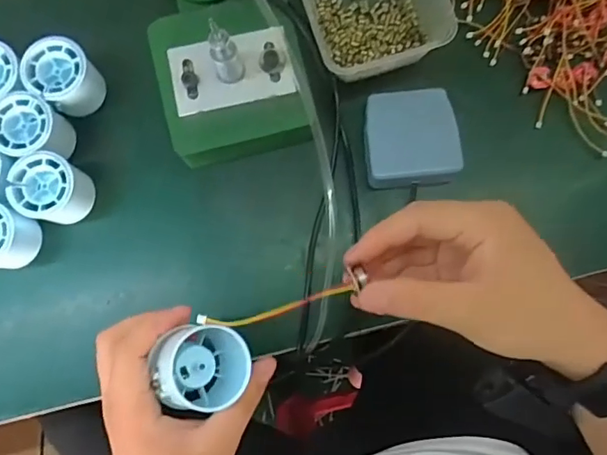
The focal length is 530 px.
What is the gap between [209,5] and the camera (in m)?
0.476

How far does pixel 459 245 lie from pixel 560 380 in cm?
10.8

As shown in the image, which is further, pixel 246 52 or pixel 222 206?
pixel 222 206

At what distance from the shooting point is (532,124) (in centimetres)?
48.7

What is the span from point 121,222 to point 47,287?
0.285 ft

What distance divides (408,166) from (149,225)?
24.1 centimetres

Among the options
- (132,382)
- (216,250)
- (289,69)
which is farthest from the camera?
(216,250)

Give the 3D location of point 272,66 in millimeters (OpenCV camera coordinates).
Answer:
(-26, -134, 445)

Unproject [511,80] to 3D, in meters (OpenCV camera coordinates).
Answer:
(0.191, -0.135, 0.489)

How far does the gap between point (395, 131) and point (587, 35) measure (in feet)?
0.649

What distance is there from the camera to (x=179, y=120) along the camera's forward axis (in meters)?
0.447

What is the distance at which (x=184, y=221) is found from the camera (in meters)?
0.497

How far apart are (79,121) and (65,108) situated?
19 mm

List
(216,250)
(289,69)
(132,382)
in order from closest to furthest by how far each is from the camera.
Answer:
(132,382) → (289,69) → (216,250)

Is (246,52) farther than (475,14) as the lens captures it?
No

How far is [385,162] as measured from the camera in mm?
460

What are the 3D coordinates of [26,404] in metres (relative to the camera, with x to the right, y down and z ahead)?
(-0.243, 0.155, 0.469)

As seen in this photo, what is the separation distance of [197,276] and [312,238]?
11.3cm

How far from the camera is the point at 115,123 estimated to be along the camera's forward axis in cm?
49.5

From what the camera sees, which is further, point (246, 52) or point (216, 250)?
point (216, 250)

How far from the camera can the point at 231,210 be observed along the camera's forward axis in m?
0.496

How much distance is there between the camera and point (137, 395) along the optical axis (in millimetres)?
327

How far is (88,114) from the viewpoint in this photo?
49.5 centimetres
